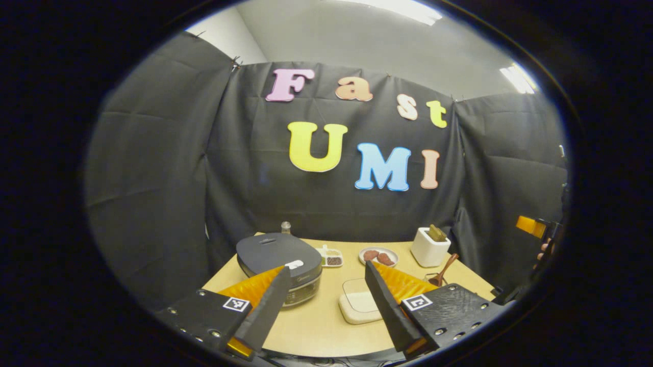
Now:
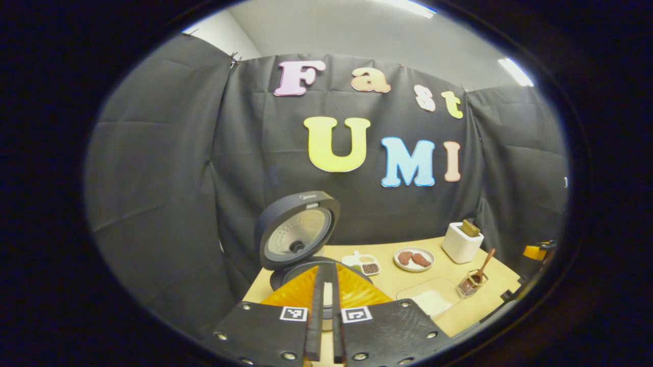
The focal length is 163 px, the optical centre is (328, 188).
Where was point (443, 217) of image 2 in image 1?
[417, 222]
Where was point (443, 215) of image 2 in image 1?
[418, 220]
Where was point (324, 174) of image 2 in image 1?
[302, 173]
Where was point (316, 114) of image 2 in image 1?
[300, 119]
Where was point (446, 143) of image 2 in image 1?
[424, 152]
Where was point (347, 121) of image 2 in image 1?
[326, 127]
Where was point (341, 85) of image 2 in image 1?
[326, 93]
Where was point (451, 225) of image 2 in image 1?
[419, 229]
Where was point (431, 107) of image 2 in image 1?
[413, 116]
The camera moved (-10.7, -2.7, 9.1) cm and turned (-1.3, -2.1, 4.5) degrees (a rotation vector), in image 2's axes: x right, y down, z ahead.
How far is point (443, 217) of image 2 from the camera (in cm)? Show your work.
Match in image 1: (417, 222)
Lens distortion: too large to triangulate
Estimated depth ≈ 88.4 cm
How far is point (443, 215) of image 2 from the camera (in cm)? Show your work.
Match in image 1: (418, 220)
Lens distortion: too large to triangulate
Estimated depth ≈ 88.3 cm
